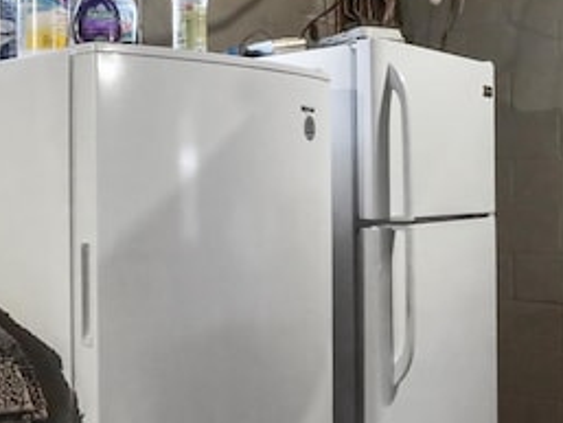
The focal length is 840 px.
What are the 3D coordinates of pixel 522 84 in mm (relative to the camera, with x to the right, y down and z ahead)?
(1015, -536, 3707)

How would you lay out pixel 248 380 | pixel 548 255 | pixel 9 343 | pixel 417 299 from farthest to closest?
pixel 548 255, pixel 417 299, pixel 248 380, pixel 9 343

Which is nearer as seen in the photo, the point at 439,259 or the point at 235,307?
the point at 235,307

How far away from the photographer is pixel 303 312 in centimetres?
195

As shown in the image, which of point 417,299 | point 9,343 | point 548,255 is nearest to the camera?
point 9,343

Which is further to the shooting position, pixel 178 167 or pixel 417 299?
pixel 417 299

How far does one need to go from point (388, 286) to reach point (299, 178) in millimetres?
485

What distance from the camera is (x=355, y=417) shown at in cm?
227

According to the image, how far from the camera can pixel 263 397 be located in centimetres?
182

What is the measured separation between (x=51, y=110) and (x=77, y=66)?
4.2 inches

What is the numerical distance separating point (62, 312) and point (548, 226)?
2.59 m

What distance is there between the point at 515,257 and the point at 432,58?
154 cm

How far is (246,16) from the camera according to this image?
3.32 metres

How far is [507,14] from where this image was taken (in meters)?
3.74

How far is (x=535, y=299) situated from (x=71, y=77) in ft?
8.70

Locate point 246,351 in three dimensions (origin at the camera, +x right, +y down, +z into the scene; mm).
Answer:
(-77, 301, 1778)

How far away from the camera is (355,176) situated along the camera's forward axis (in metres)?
2.26

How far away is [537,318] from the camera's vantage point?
3660 mm

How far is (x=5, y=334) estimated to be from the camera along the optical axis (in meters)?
1.52

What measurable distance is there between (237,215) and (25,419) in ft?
1.97

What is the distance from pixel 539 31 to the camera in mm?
3655

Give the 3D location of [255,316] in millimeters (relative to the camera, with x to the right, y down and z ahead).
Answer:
(-59, 228, 1802)

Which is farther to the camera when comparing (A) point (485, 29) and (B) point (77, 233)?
(A) point (485, 29)
